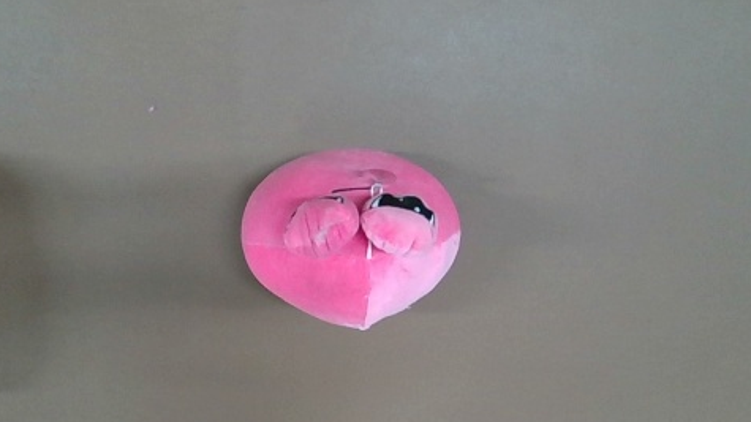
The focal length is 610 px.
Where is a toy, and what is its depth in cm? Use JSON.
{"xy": [348, 229], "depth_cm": 43.1}
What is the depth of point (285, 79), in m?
0.579
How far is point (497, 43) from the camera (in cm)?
56.9
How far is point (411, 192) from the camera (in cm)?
48.0
